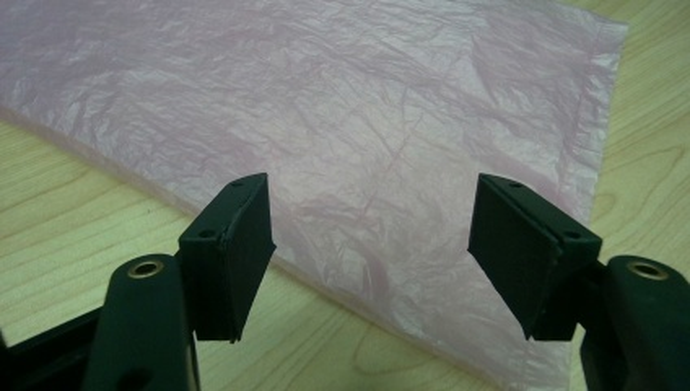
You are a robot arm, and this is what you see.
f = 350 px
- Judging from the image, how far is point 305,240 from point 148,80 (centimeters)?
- 11.8 centimeters
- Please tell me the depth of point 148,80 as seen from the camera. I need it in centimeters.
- 17.2 centimeters
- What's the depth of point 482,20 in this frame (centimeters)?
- 20.7 centimeters
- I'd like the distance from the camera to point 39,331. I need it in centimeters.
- 11.4 centimeters
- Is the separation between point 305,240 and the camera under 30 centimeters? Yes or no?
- yes
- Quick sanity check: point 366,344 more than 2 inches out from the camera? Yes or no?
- yes
